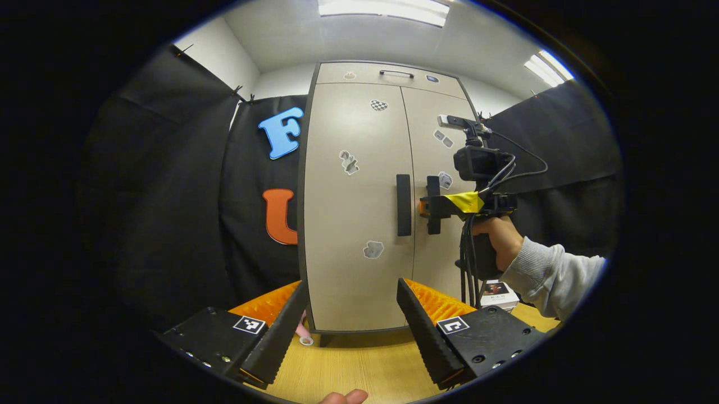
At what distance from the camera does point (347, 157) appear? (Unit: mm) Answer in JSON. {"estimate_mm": 382}
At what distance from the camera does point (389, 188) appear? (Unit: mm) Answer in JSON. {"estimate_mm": 385}
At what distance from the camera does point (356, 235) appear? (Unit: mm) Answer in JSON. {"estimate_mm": 375}
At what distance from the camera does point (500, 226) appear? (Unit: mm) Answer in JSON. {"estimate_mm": 171}
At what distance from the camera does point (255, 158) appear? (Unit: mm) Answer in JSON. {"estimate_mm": 782}
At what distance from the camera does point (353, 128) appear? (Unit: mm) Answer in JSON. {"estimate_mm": 386}
